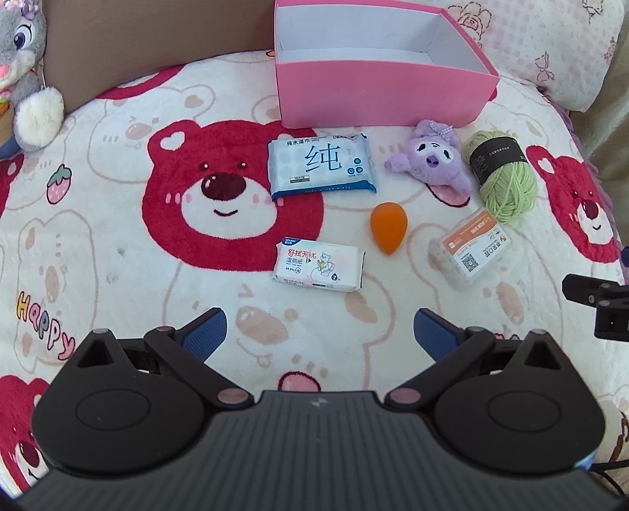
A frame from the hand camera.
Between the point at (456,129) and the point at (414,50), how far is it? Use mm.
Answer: 204
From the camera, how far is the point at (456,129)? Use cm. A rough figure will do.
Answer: 38
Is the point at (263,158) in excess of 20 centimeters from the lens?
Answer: Yep
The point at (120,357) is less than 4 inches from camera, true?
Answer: Yep
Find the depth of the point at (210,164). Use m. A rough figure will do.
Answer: 0.34
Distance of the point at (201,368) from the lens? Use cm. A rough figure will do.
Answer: 7
